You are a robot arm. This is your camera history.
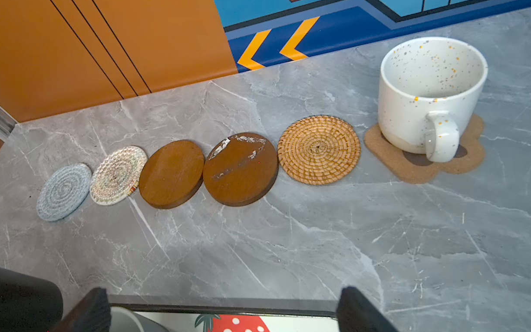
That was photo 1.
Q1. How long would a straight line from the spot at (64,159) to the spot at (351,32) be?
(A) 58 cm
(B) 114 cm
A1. A

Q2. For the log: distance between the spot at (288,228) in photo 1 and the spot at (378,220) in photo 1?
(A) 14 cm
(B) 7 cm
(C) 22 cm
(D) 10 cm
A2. D

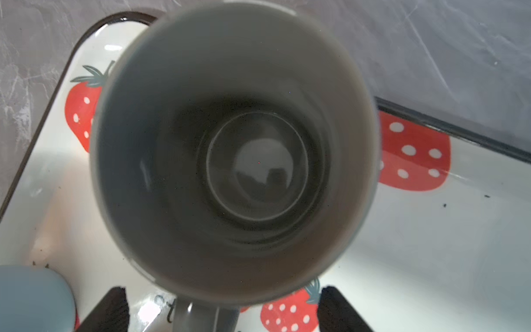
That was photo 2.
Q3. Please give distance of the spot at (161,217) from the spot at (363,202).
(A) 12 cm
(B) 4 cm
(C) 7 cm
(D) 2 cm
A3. C

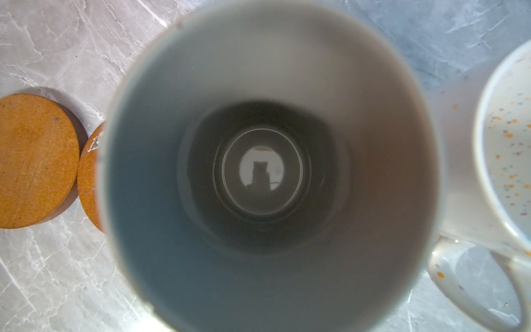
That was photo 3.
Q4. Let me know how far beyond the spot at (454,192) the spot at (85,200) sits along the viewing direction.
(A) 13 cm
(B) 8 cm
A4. B

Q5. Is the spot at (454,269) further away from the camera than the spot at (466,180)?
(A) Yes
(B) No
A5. A

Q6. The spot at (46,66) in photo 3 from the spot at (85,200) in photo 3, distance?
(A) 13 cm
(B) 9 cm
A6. A

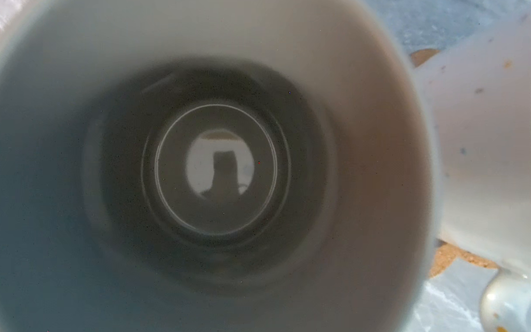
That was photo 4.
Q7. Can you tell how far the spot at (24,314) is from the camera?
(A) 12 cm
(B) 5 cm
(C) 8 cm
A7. B

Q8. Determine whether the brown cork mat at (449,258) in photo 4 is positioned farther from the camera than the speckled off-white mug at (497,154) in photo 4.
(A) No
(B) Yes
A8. B

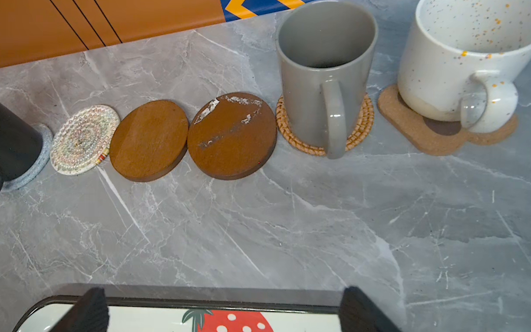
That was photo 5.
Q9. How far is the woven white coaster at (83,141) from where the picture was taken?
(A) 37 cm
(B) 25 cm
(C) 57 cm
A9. A

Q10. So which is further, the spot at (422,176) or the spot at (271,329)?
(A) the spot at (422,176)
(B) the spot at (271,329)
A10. A

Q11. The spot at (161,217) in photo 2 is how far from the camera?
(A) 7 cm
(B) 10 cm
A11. B

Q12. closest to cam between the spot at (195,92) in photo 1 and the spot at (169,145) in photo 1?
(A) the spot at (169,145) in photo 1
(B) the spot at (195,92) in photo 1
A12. A

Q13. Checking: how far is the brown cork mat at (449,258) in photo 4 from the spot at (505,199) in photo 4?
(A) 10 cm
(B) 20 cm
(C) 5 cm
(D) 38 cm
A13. A

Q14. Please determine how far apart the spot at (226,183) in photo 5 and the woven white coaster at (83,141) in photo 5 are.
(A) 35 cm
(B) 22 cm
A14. B

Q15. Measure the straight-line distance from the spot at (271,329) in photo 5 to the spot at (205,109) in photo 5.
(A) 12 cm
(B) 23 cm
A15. B

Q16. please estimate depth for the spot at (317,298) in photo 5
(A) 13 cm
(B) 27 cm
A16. B

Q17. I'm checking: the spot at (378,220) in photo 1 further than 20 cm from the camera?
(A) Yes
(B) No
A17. A

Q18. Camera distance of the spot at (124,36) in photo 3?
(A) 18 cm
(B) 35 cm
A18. A

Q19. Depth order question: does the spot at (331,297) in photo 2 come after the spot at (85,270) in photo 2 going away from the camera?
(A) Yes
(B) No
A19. B

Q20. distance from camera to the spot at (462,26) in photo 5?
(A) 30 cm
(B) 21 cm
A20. A

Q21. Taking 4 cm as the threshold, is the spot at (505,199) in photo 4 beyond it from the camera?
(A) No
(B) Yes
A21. B

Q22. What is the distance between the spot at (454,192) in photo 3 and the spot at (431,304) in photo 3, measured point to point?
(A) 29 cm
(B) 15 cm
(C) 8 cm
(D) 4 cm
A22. B

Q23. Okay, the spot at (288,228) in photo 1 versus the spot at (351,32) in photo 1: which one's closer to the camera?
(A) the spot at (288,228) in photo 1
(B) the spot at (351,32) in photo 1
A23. A

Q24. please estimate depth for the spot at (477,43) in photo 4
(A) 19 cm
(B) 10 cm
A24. B

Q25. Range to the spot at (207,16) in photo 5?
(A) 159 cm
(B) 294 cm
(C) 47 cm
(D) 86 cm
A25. C

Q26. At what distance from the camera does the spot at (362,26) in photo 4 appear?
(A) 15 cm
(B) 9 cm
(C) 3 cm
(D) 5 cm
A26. D

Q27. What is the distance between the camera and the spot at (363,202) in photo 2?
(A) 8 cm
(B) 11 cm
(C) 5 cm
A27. A

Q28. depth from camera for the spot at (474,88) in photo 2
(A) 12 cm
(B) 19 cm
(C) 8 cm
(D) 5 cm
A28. B

